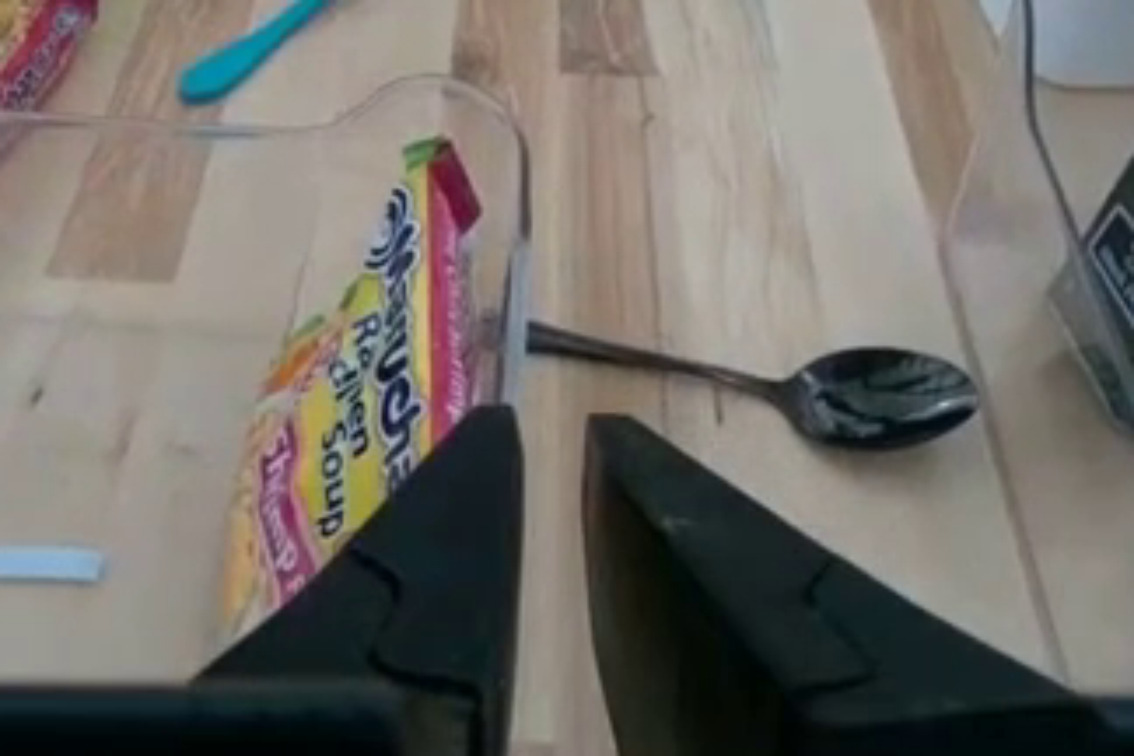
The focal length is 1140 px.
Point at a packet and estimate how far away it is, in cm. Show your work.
Pixel: (365, 386)
Edges: (226, 615), (479, 211)
Span in pixels = √((479 - 226)² + (615 - 211)²) = 477 px
Real span ≈ 11.5 cm
Distance = focal length × real span / span in pixels = 1140 × 11.5 / 477 = 27.5 cm
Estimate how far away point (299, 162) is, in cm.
43.0
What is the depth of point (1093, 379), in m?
0.36
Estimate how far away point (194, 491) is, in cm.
34.1
